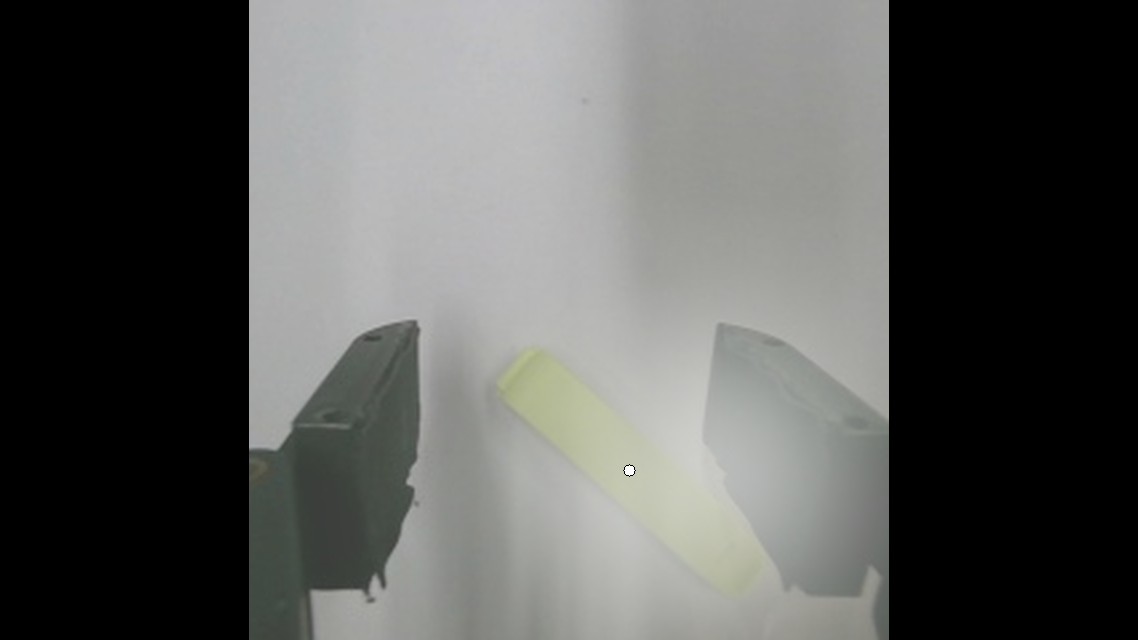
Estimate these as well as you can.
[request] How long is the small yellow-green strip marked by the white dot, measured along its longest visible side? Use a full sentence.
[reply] The estimate for the length of the small yellow-green strip marked by the white dot is 3 in.
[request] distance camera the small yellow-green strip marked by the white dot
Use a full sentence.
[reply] Looking through the camera, the small yellow-green strip marked by the white dot is about 5 in away.
